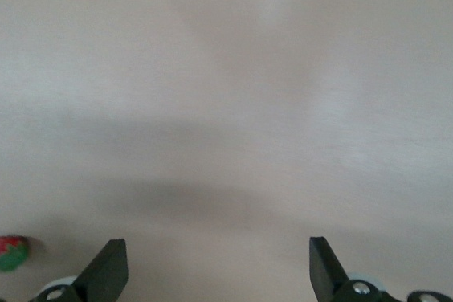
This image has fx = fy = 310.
In this picture, the small red strawberry is left of the gripper or right?
Answer:
Left.
Moving forward 30 cm along where it's aimed, does the hand stay short of the small red strawberry? Yes or no?
Answer:
No.
From the gripper's perspective, how far above or below its aim is the small red strawberry?
Answer:
7 cm down.
